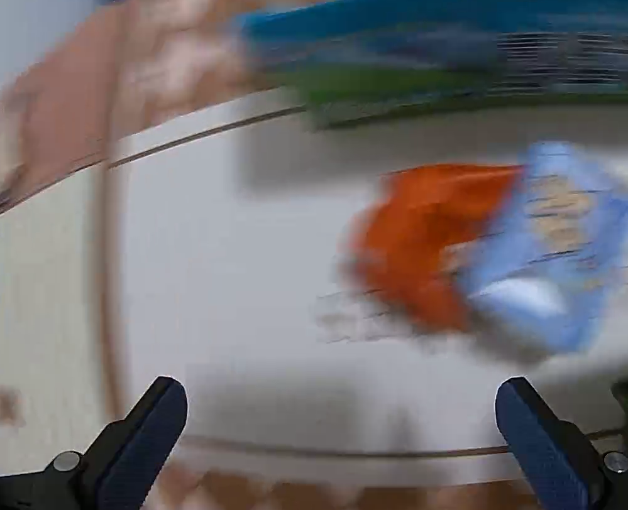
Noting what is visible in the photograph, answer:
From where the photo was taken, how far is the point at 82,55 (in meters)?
0.356

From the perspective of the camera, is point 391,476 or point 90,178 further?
point 90,178

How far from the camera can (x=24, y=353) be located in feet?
1.097

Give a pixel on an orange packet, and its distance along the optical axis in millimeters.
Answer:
(412, 244), 183 millimeters

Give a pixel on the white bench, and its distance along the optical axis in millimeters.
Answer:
(224,281), 258 millimeters

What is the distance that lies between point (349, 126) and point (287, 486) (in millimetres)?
246

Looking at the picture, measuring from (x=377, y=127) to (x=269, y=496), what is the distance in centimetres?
26.2

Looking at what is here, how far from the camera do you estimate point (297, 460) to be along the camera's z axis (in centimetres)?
23.0

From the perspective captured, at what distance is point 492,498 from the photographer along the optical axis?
18.9cm

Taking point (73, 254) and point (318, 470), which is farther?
point (73, 254)

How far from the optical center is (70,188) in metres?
0.325

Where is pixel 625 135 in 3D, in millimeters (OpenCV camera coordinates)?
(200, -80, 181)

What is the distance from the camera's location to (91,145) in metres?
0.321

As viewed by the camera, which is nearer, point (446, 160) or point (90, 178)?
point (446, 160)

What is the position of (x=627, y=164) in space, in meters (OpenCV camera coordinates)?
(0.198, -0.060, 0.181)

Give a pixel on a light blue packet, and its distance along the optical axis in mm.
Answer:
(557, 244), 169 mm

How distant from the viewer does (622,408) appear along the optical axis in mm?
167

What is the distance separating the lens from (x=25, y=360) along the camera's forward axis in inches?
13.12

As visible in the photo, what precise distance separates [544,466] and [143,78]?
0.387 meters

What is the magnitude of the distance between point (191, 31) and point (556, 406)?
40.8 centimetres
